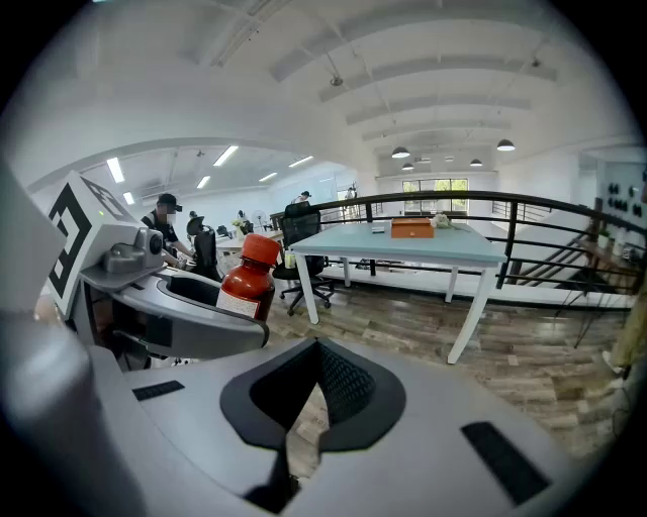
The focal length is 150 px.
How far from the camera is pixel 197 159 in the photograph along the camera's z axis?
104.30 inches

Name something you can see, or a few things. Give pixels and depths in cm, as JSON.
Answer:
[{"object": "bottle", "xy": [249, 284], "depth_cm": 10.3}]

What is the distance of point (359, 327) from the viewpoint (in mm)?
1196

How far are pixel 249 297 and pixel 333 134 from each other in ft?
15.591

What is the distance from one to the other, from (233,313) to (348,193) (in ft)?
17.892

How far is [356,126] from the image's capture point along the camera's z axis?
3.488 m

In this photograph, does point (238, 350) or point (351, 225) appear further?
point (351, 225)

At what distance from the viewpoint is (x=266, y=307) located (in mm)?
113

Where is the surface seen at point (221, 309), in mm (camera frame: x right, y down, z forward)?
(-65, 32, 89)

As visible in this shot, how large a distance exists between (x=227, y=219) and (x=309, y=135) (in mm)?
3652

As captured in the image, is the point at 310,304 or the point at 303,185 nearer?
the point at 310,304

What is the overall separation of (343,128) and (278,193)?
10.479 feet

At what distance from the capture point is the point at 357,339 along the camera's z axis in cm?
108.4

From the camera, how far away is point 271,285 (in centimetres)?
11.7

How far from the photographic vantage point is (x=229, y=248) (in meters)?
1.697

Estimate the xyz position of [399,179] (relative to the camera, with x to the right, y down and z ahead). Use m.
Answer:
(3.098, -3.226, 5.081)

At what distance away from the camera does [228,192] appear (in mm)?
4436

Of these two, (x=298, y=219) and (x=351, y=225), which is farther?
(x=298, y=219)
